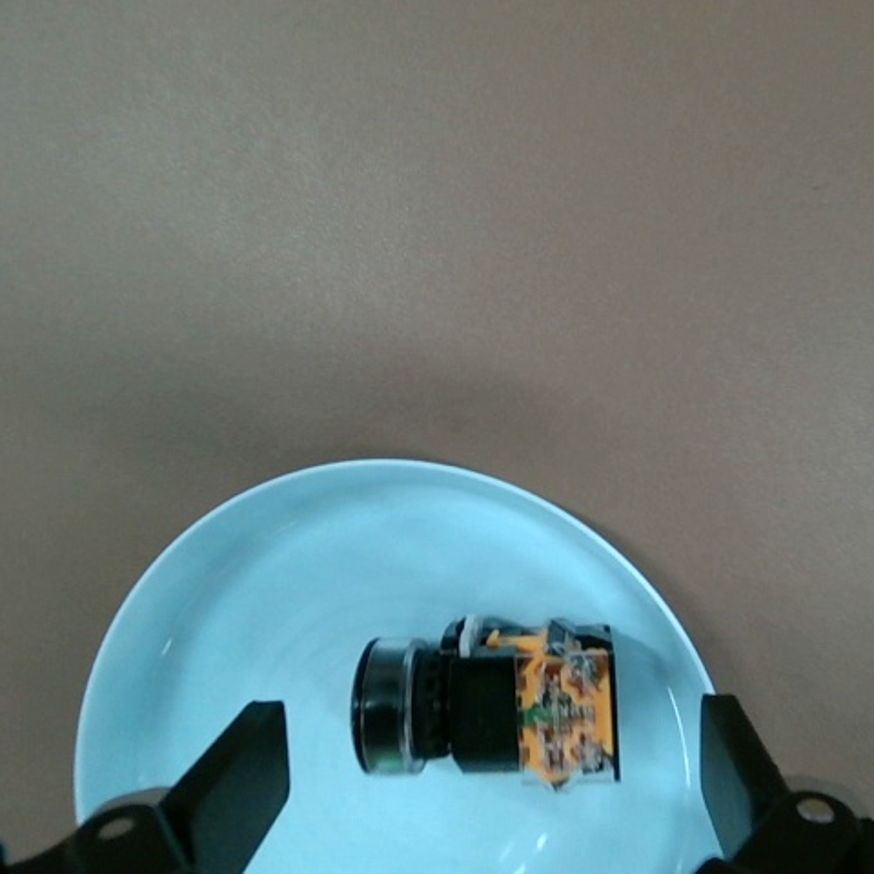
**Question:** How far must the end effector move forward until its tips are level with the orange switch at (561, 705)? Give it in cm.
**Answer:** About 1.3 cm

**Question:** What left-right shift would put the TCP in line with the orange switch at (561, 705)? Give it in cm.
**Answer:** 1.5 cm right

